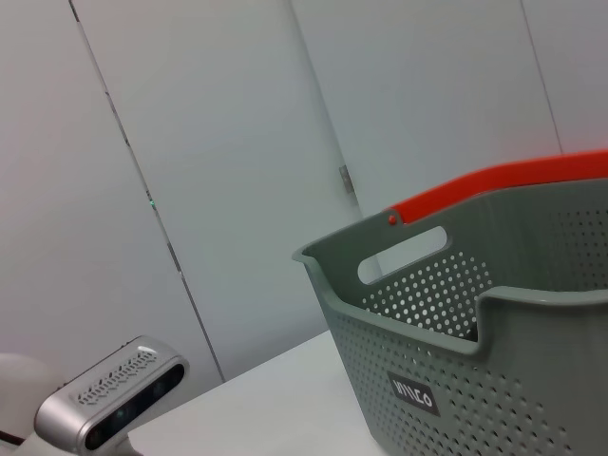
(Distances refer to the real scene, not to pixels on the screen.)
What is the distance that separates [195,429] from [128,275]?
0.25 m

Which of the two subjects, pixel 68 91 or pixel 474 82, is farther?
pixel 68 91

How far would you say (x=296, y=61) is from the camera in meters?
0.87

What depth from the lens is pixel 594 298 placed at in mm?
231

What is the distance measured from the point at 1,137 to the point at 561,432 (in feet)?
2.46

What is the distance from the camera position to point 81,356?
82.9 cm

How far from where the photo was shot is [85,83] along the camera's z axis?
0.79m

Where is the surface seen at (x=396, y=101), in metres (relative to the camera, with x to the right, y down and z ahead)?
(0.113, -0.170, 0.752)

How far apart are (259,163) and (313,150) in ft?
0.29

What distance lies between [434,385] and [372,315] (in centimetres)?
6.6

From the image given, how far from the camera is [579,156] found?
515 mm

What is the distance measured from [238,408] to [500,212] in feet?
1.33

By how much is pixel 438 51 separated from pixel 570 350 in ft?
1.59

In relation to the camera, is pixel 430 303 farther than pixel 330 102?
No

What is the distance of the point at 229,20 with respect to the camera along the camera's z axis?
83.6 centimetres

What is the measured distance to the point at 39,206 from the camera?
2.589 feet

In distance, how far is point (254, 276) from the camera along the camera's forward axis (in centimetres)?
89.1

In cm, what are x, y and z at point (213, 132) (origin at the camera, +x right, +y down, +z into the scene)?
(-14.2, -14.5, 84.7)

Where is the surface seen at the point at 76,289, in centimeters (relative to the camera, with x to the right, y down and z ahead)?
(-32.8, 8.2, 81.6)

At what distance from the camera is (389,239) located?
58.9 cm
